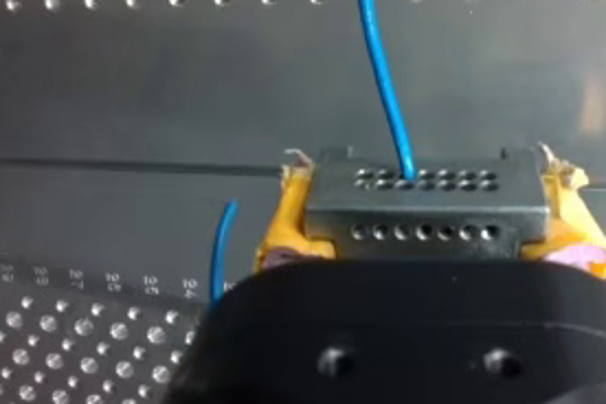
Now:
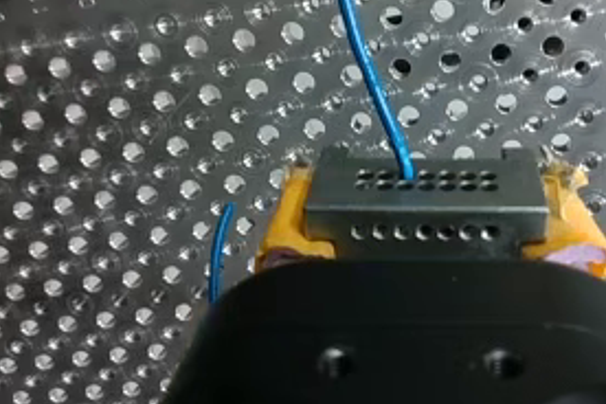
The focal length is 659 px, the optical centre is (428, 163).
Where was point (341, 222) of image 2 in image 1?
moved
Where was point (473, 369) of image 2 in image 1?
on the gripper
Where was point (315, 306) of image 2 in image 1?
on the gripper
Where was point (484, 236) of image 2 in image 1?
moved
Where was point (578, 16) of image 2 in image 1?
out of view
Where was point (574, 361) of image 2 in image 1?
on the gripper
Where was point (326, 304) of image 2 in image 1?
on the gripper
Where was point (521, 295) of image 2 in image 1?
on the gripper
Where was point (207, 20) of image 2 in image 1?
out of view
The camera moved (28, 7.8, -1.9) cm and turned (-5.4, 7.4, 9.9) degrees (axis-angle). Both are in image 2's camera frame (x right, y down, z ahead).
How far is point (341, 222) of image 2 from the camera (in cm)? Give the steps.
Same point in image 1: it moved, so can't triangulate
Depth by eye ~ 11.7 cm
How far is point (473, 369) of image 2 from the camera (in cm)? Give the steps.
Same point in image 1: it moves with the camera, so can't triangulate
Depth by eye ~ 7.3 cm
